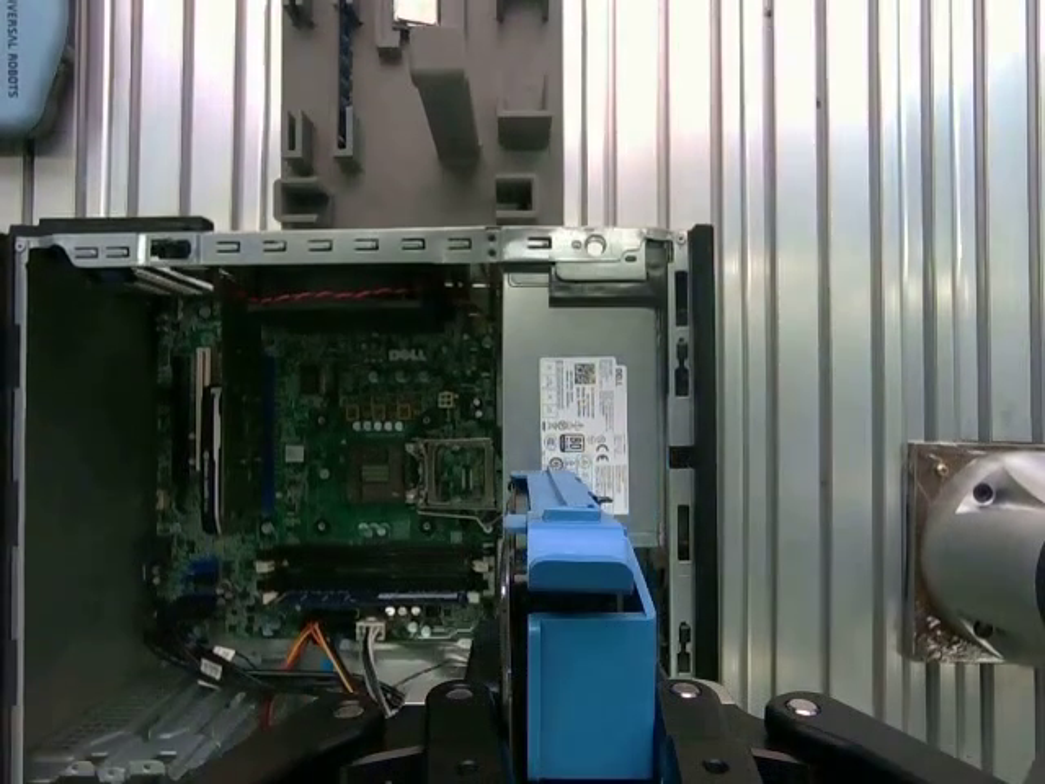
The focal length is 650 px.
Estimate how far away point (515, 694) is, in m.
0.11
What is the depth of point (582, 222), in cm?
48.3
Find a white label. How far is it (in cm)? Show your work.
Location: (582, 387)
Opposite edges: (541, 436), (626, 436)
Size in pixels = 626 - 541 = 85 px
Physical size ≈ 4.2 cm
Distance = focal length × physical size / size in pixels = 650 × 4.2 / 85 = 32.1 cm
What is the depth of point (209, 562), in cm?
45.5
